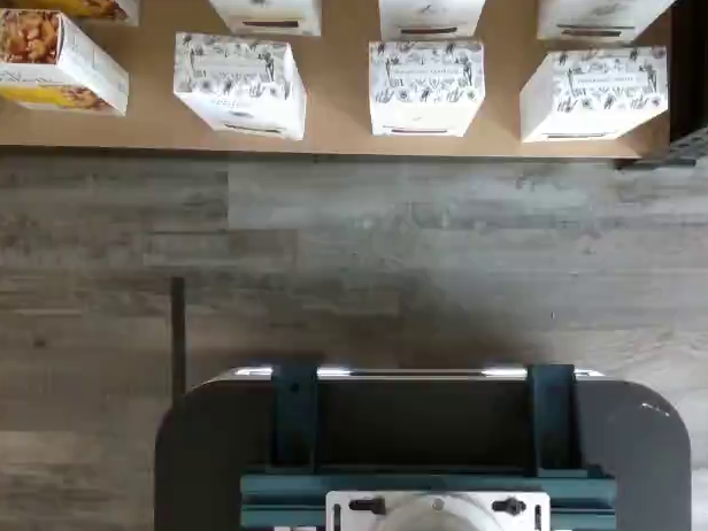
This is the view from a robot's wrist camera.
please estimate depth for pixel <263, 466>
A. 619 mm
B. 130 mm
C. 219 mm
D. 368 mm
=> A
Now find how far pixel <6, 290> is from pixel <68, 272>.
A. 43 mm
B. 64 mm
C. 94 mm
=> C
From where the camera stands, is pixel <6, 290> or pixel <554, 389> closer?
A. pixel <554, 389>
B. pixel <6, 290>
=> A
